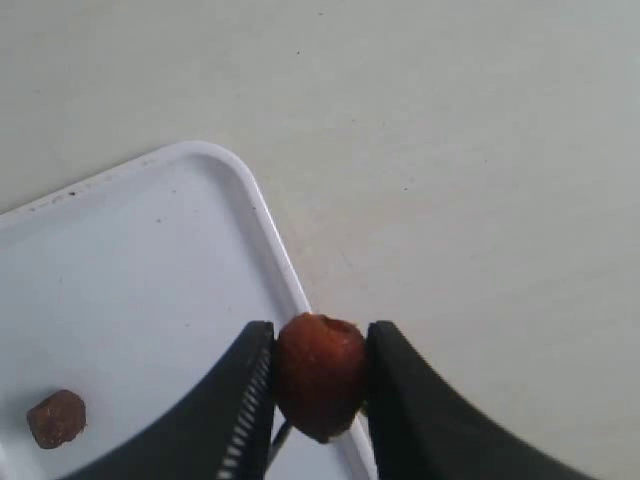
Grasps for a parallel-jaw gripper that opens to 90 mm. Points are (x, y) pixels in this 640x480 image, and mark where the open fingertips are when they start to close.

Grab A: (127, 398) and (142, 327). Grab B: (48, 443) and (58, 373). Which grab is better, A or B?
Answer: B

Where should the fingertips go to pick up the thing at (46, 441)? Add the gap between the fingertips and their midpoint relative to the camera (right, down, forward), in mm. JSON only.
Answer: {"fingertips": [[28, 381], [99, 441]], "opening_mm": 48, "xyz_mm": [-133, 100, 260]}

